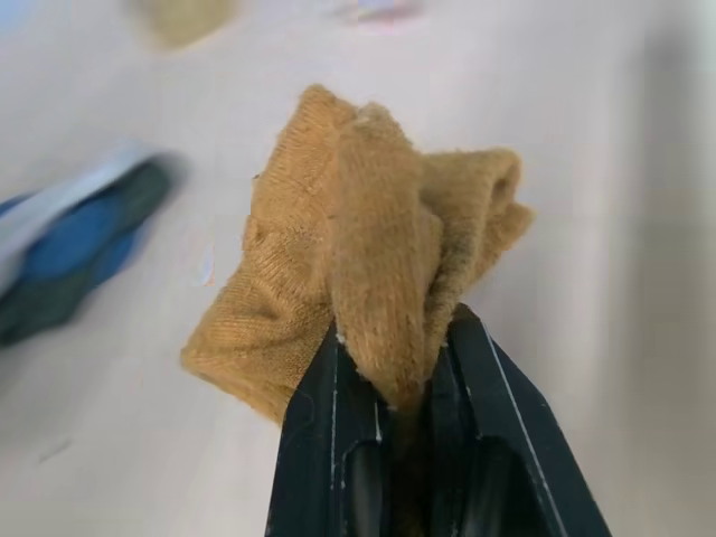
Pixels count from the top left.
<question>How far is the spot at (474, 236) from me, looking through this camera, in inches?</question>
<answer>3.0 in.</answer>
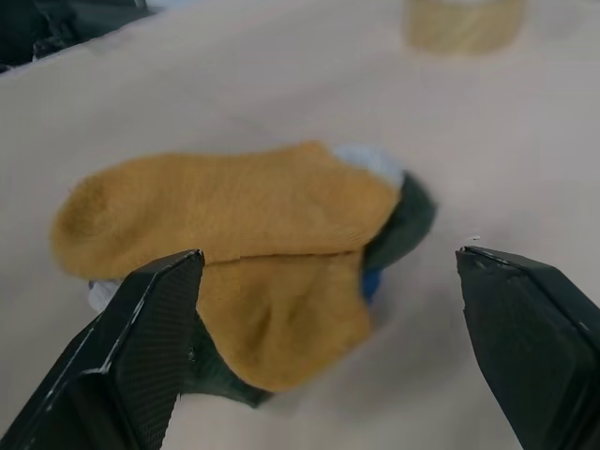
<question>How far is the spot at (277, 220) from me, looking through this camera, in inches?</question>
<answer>6.3 in.</answer>
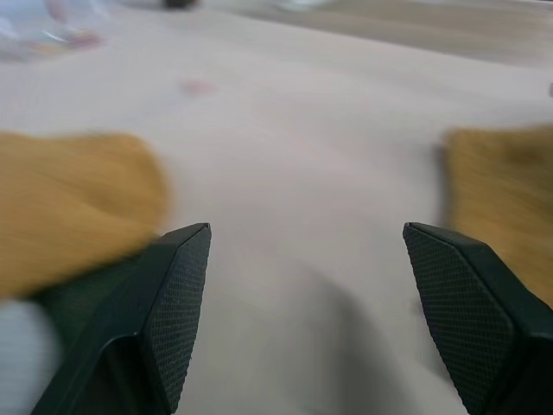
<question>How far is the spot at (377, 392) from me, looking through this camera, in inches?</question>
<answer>3.5 in.</answer>
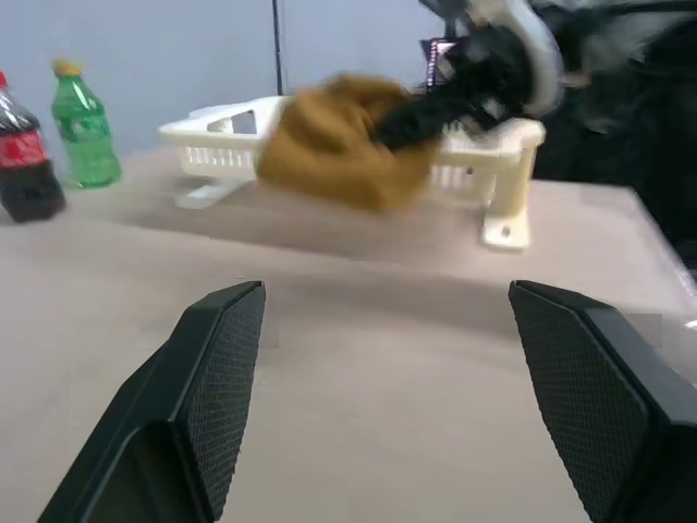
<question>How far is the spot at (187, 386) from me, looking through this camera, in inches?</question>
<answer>2.4 in.</answer>
